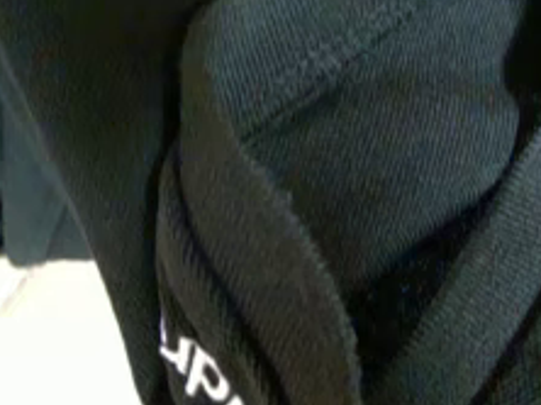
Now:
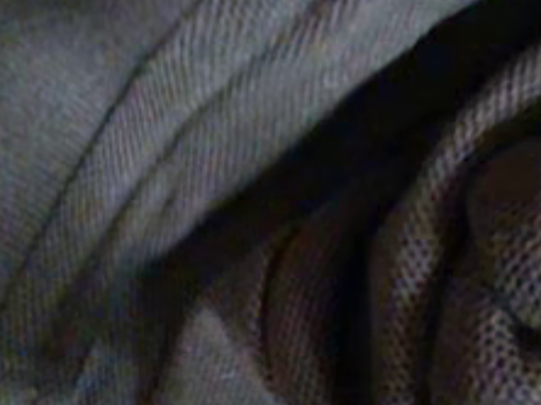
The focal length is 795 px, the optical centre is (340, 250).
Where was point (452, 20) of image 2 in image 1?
out of view
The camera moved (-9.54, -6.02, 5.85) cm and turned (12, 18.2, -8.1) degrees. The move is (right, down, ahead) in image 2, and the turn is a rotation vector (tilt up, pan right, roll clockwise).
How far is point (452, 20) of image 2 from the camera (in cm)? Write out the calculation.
Same point in image 1: out of view, so can't triangulate
Depth ≈ 8.6 cm
